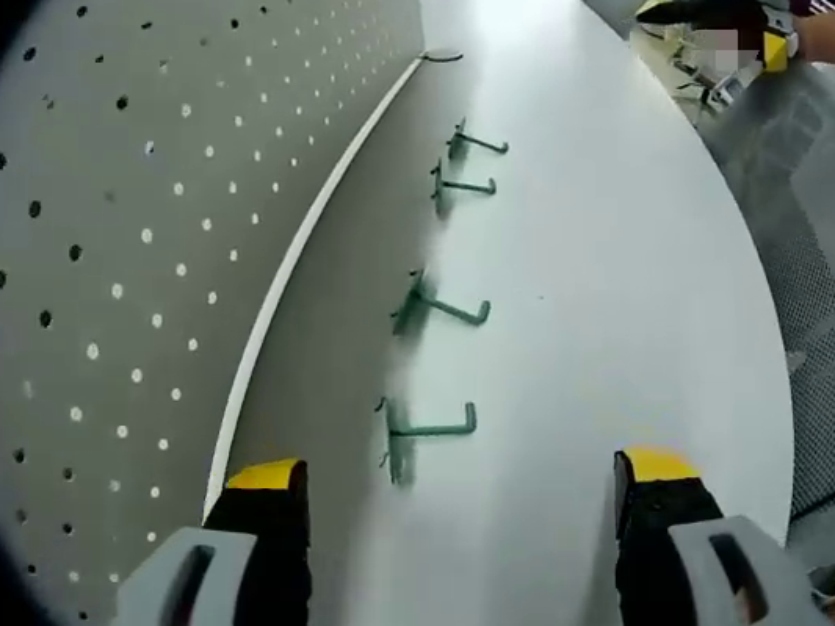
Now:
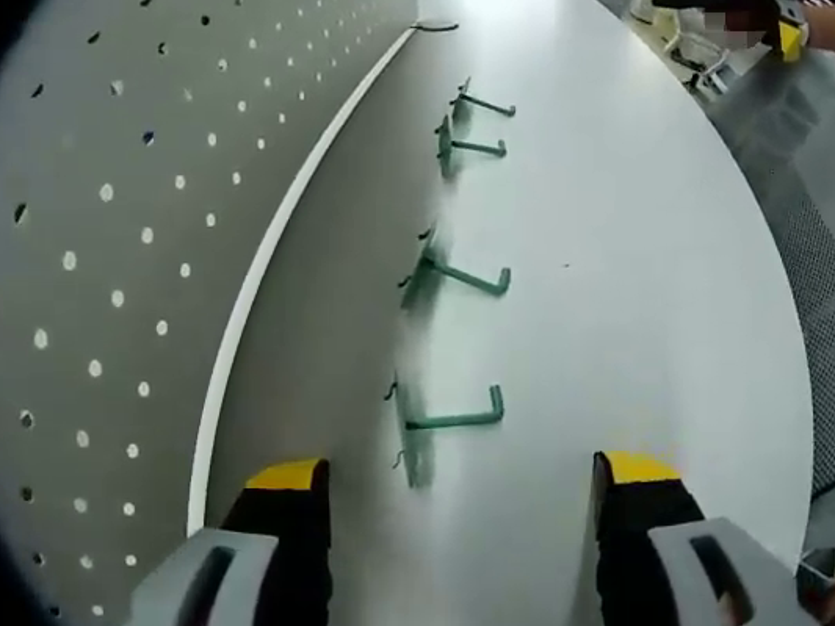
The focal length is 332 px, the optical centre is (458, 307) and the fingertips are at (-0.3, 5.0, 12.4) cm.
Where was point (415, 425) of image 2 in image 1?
[398, 433]
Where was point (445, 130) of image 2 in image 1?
[439, 171]
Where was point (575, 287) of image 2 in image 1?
[549, 315]
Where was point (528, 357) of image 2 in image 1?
[501, 378]
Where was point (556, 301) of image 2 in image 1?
[531, 329]
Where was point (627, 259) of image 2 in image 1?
[602, 289]
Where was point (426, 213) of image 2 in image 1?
[419, 250]
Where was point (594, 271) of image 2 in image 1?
[569, 301]
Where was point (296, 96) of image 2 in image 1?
[305, 138]
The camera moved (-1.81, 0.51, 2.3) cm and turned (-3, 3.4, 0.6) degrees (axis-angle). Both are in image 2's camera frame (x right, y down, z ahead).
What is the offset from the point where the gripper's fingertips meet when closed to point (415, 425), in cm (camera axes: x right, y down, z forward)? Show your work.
Match in image 1: (398, 433)
Lens distortion: small
With the camera's turn undone = (398, 433) rotated by (3, -3.4, -0.6) degrees = (380, 416)
Shift in x = 380 - 415 = -35 px
Pixels from centre = 380 - 458 = -78 px
Depth = (focal length * move right - pixels from centre * move ahead) / shift = (332 * (-1.81) - (-78) * 2.3) / (-35) = (-600.92 - (-179.4)) / (-35) = -421.52 / (-35) = 12.0 cm
Right of the camera: about -1.7 cm
Down from the camera: about 4.5 cm
From the fingertips = (right, down, depth) - fingertips = (-1.7, 4.5, 12.0) - (-0.3, 5.0, 12.4) = (-1.4, -0.5, -0.4) cm
Would closing now pinch that exact spot? yes
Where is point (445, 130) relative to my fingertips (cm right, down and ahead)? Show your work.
Match in image 1: (439, 171)
Lens distortion: significant, but it mostly cancels in the depth
With the camera's turn undone = (439, 171) rotated by (3, -3.4, -0.6) degrees = (417, 150)
Shift in x = 417 - 445 = -28 px
Pixels from centre = 417 - 458 = -41 px
Depth = (focal length * move right - pixels from centre * move ahead) / shift = (332 * (-1.81) - (-41) * 2.3) / (-28) = (-600.92 - (-94.3)) / (-28) = -506.62 / (-28) = 18.1 cm
Right of the camera: about -0.8 cm
Down from the camera: about -10.7 cm
From the fingertips = (right, down, depth) - fingertips = (-0.8, -10.7, 18.1) - (-0.3, 5.0, 12.4) = (-0.5, -15.7, 5.7) cm
Would closing now pinch that exact spot? no
